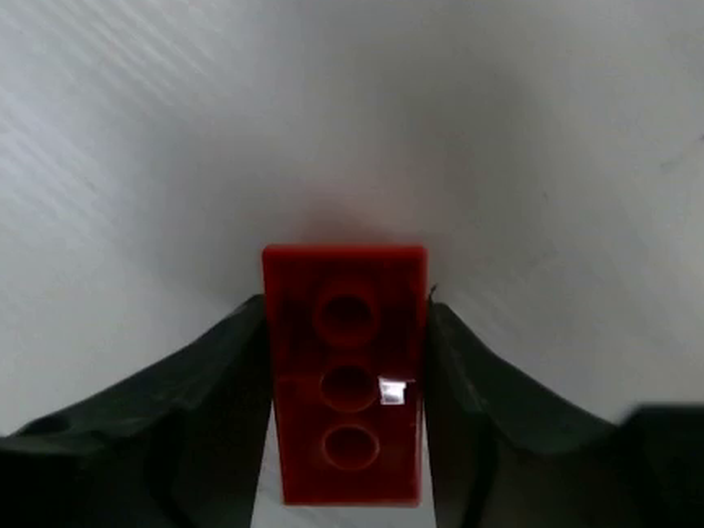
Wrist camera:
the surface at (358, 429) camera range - 14cm
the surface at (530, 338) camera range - 16cm
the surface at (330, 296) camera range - 12cm
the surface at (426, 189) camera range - 15cm
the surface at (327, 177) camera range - 14cm
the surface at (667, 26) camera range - 13cm
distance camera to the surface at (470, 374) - 10cm
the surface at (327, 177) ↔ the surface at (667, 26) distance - 8cm
